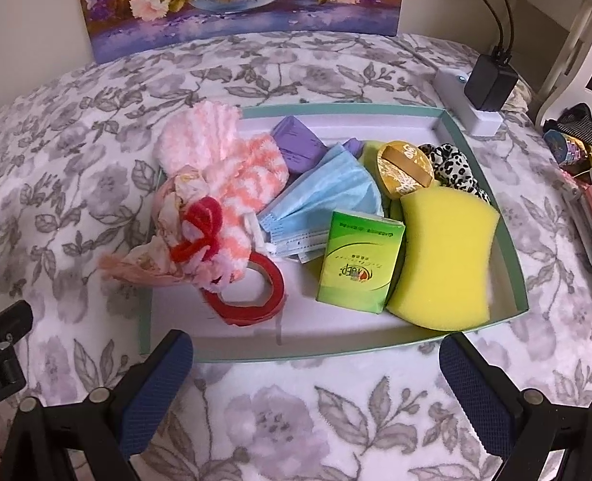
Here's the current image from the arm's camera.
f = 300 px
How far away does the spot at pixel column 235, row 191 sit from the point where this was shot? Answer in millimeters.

213 mm

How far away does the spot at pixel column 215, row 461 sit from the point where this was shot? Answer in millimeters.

163 mm

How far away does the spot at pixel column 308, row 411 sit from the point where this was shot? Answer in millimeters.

182 mm

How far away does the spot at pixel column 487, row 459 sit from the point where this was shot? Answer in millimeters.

150 mm

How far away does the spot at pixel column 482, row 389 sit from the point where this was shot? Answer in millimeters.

68 mm

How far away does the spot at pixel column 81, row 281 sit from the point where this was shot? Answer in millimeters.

228 mm

